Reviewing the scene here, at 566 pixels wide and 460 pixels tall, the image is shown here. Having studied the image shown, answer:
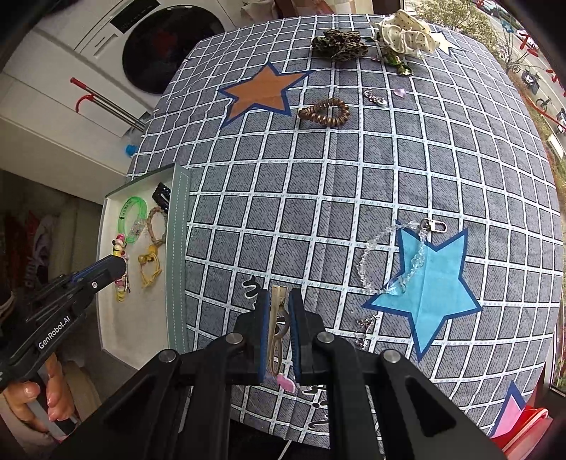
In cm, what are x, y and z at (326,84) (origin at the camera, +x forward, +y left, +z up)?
(24.2, -6.9, 22.0)

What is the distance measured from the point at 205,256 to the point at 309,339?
0.21 meters

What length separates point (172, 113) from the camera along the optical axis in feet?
1.11

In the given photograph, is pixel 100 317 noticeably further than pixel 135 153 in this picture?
No

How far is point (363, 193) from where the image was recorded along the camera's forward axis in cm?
20.6

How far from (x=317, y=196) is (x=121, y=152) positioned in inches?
47.29

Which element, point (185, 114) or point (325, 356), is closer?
point (325, 356)

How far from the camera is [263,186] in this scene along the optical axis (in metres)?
0.24

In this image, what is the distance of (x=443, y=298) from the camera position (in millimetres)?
162

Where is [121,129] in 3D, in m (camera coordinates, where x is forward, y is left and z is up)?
(0.870, 0.879, 0.631)

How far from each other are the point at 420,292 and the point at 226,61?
51.0 cm

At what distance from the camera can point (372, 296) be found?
188mm

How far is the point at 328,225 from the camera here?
21.4 centimetres

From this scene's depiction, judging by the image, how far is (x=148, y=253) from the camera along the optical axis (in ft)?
0.89

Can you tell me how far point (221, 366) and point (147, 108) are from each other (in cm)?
130.2

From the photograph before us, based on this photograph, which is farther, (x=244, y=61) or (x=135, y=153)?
(x=135, y=153)

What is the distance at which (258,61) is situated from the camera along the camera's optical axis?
295 millimetres
